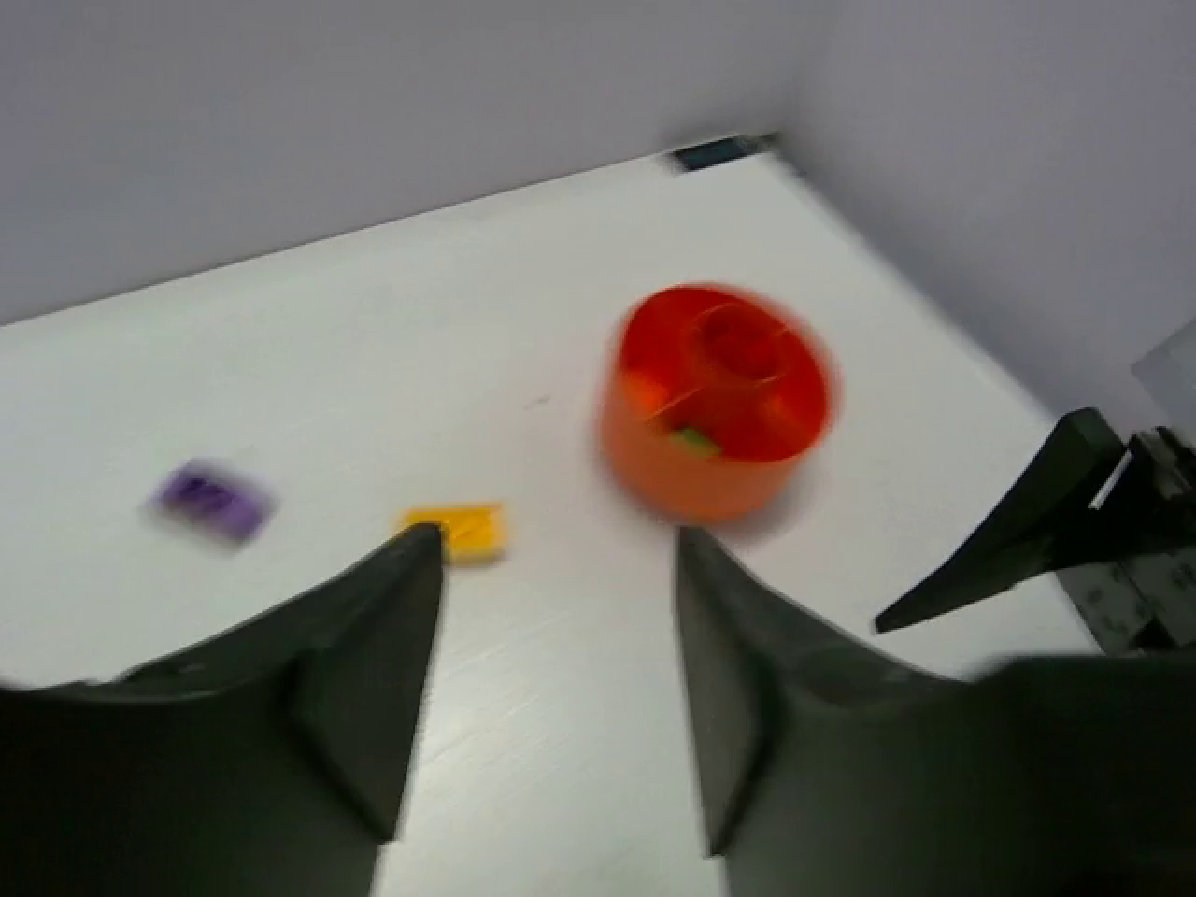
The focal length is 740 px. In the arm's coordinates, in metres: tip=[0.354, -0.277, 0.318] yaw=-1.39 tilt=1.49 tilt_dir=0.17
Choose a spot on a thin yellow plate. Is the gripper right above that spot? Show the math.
Thin yellow plate: pixel (475, 527)
Spot straight below the gripper: (468, 799)
Offset right in the image ≈ -0.012 m
Offset up in the image ≈ 0.154 m
Image right, in the arm's axes = (cos(yaw), sin(yaw)) = (cos(-1.39), sin(-1.39)) = (0.180, -0.984)
Image up, in the arm's axes = (-sin(yaw), cos(yaw)) = (0.984, 0.180)
Move = offset right * image right + offset up * image up = -0.012 * (0.180, -0.984) + 0.154 * (0.984, 0.180) = (0.149, 0.040) m
Goal = tip + move = (0.354, -0.277) + (0.149, 0.040) = (0.503, -0.237) m
Distance to move = sqrt(0.149^2 + 0.040^2) = 0.154 m
Lined up (within 0.02 m)? 0.154 >= 0.02, so no
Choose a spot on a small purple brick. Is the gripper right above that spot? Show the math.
Small purple brick: pixel (217, 499)
Spot straight below the gripper: (468, 799)
Offset right in the image ≈ -0.167 m
Offset up in the image ≈ 0.155 m
Image right, in the arm's axes = (cos(yaw), sin(yaw)) = (cos(-1.39), sin(-1.39)) = (0.180, -0.984)
Image up, in the arm's axes = (-sin(yaw), cos(yaw)) = (0.984, 0.180)
Move = offset right * image right + offset up * image up = -0.167 * (0.180, -0.984) + 0.155 * (0.984, 0.180) = (0.122, 0.192) m
Goal = tip + move = (0.354, -0.277) + (0.122, 0.192) = (0.476, -0.085) m
Distance to move = sqrt(0.122^2 + 0.192^2) = 0.227 m
Lined up (within 0.02 m)? 0.227 >= 0.02, so no
